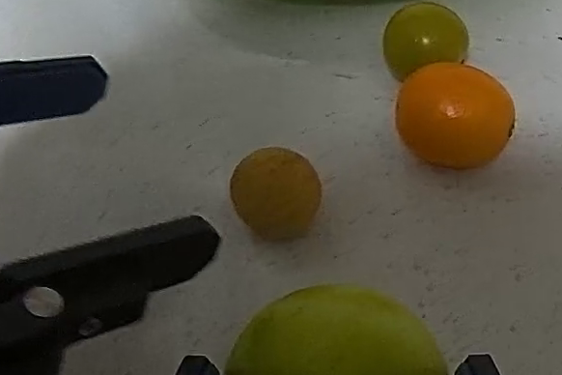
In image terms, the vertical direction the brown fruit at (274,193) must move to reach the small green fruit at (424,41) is up.
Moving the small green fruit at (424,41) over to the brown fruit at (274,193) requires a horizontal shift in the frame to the left.
